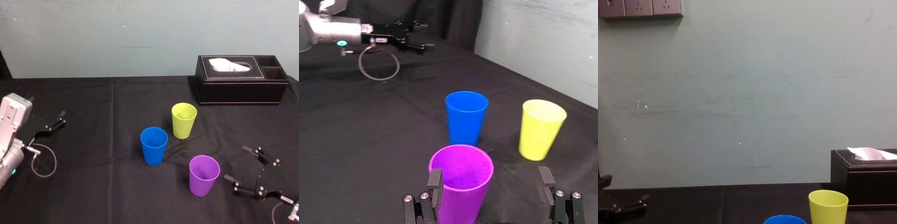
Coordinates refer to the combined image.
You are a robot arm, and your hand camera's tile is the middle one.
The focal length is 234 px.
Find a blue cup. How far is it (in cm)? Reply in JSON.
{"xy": [465, 117], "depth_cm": 32.9}
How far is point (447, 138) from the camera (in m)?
0.397
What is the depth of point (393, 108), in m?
0.462
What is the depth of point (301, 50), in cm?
44.5
